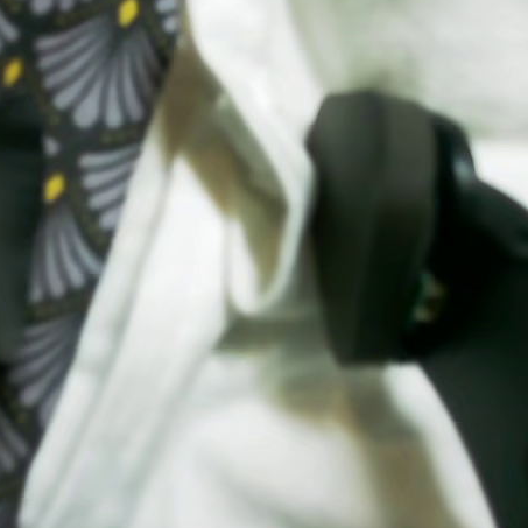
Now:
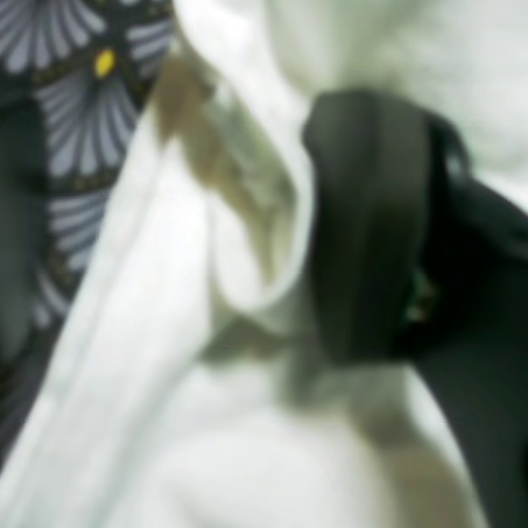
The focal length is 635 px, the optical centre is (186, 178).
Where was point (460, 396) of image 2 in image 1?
on the gripper
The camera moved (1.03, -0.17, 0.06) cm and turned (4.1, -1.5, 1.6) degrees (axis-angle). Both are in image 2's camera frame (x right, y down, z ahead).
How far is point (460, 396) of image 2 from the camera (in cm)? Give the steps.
Same point in image 1: it moves with the camera, so can't triangulate
Estimated depth ≈ 8.1 cm
